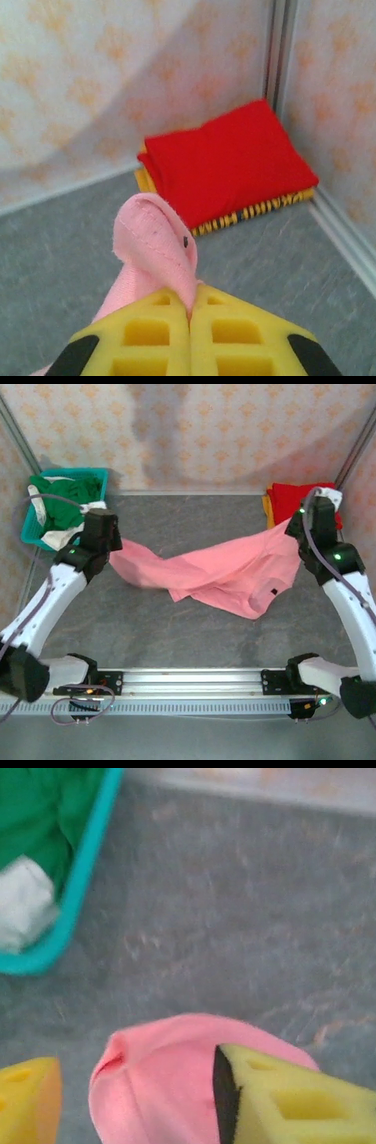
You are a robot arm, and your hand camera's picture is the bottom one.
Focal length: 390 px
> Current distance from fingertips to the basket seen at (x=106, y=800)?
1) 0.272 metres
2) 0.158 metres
1
